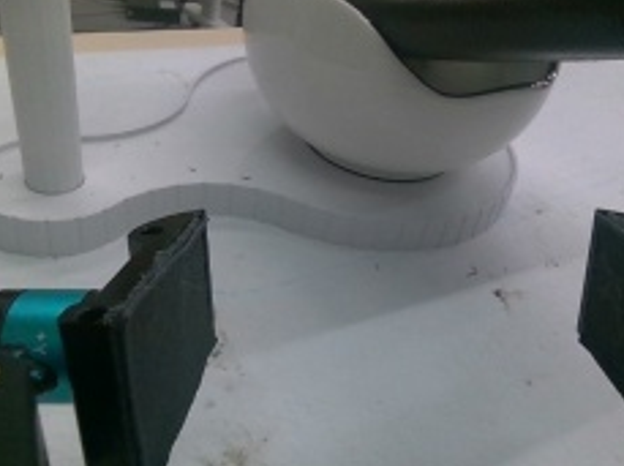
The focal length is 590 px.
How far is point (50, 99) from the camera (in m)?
0.193
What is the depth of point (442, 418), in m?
0.186
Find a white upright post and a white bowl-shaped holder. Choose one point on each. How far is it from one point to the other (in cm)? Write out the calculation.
White upright post: pixel (34, 53), depth ~ 18.2 cm
White bowl-shaped holder: pixel (369, 94), depth ~ 21.3 cm
Offset in the image plane ~ 10.5 cm
Depth offset = 21.3 - 18.2 = 3.1 cm
Total distance = sqrt(offset in the image plane**2 + depth offset**2) = sqrt(10.5**2 + 3.1**2) = 10.9 cm
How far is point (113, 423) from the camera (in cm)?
7.4
